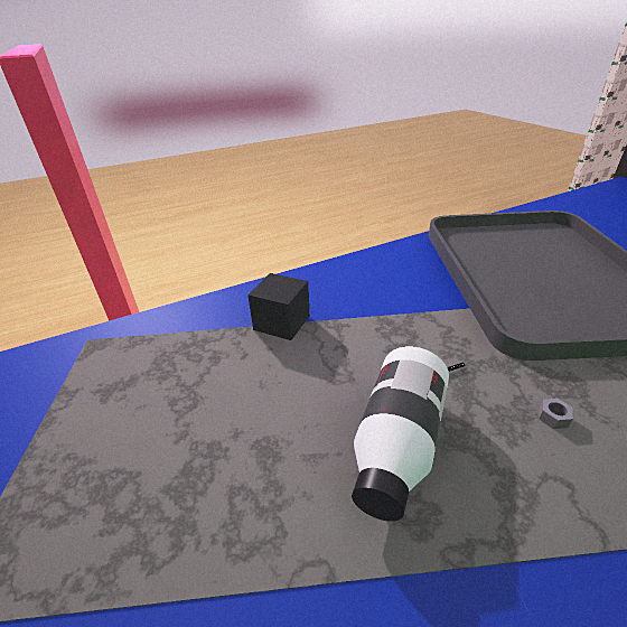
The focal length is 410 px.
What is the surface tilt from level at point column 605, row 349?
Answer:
90°
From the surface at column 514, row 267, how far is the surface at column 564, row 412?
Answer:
21.8 cm
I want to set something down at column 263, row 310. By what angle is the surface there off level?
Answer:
90°
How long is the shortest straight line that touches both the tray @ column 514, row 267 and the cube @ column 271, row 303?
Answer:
16.3 cm
